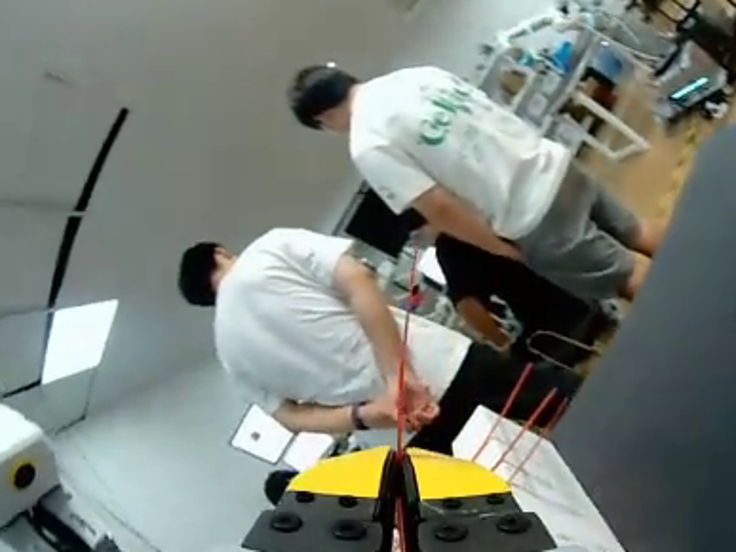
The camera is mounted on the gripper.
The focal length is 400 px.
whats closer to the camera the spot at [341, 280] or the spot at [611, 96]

The spot at [341, 280].

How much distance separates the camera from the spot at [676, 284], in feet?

1.1 feet.

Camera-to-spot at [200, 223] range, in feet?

9.8 feet.

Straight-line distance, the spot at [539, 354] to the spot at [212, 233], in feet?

9.3 feet.

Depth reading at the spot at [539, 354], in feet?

4.1 feet.

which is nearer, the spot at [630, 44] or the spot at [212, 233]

The spot at [630, 44].

